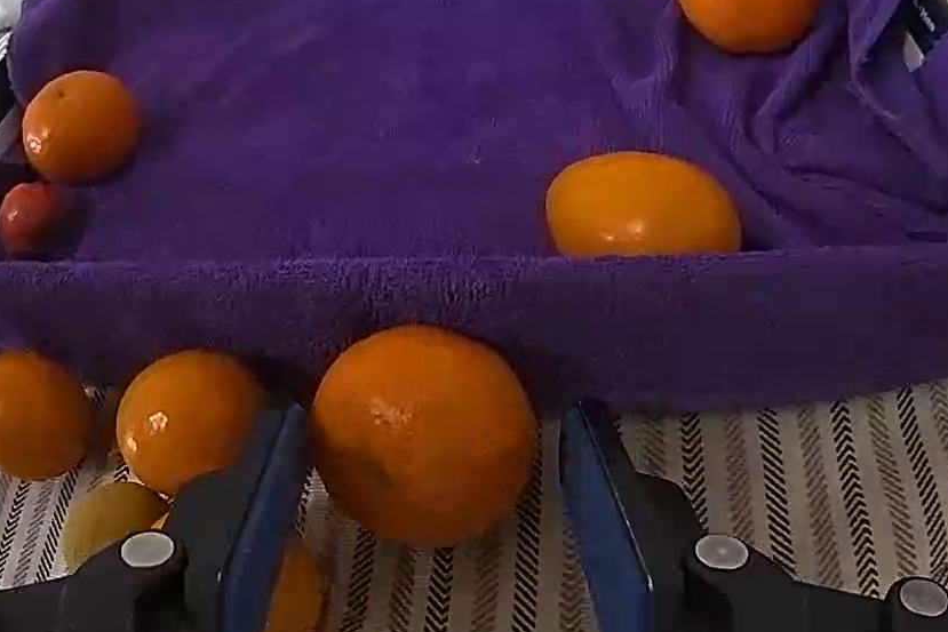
Query: Depth of the tray from the viewer? Give it in inches.
Result: 8.7
Query: Work out how far the tray seen at 368,70 is from the larger orange seen at 25,410. Give it in inches.
Result: 5.7
Query: is the orange fruit seen at 425,426 over 3.5 inches wide
True or false?
Result: false
Query: Identify whichever of the larger orange seen at 25,410 and the orange fruit seen at 425,426 lies farther from the camera.
Result: larger orange
